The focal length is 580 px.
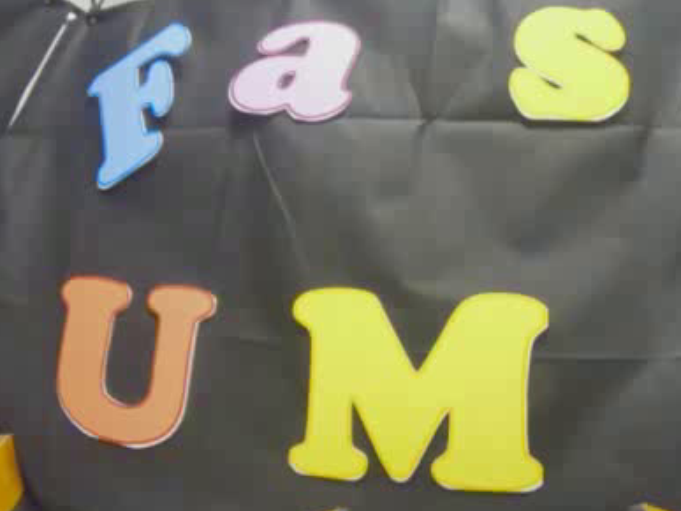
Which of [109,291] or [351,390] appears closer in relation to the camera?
[351,390]

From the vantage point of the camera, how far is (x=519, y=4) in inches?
35.71

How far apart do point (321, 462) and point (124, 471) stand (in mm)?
343

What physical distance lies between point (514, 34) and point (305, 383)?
0.74 meters

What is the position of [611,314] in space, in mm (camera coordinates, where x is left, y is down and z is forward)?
(-352, 89, 671)

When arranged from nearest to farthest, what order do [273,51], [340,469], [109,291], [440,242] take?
[340,469], [440,242], [109,291], [273,51]

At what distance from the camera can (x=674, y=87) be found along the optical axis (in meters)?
0.75

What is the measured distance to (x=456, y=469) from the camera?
663mm

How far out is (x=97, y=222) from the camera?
0.99 m

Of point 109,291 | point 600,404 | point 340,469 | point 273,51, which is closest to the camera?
point 600,404

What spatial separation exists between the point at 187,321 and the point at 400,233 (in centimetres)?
36.4

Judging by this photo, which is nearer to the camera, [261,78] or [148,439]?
[148,439]

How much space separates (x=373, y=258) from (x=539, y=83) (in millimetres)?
419

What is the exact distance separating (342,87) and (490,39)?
0.902 feet

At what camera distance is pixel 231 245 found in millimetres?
883

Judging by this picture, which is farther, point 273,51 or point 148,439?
point 273,51

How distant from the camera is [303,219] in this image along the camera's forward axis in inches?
33.73

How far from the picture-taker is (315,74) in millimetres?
970

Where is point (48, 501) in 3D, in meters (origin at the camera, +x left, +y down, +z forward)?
(0.565, 0.471, 0.819)

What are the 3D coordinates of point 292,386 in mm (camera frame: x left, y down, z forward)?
(72, 203, 762)

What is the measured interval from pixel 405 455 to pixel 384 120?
1.905 feet

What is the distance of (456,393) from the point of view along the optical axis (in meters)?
0.70

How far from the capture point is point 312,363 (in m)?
0.77
